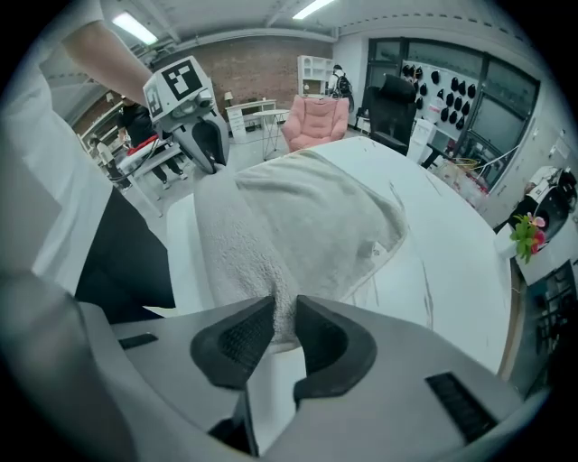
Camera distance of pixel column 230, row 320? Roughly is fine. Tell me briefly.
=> It's 6 cm away.
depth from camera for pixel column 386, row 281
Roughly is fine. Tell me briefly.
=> Estimated at 14 cm.
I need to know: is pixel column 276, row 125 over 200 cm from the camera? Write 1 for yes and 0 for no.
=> 1
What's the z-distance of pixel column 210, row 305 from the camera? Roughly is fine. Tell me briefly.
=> Roughly 14 cm from the viewpoint.
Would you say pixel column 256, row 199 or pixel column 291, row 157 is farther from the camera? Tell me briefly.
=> Pixel column 291, row 157 is farther.
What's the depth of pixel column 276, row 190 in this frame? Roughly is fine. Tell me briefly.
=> 24 cm from the camera.
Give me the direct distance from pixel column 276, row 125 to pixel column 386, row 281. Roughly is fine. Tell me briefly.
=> Roughly 381 cm.
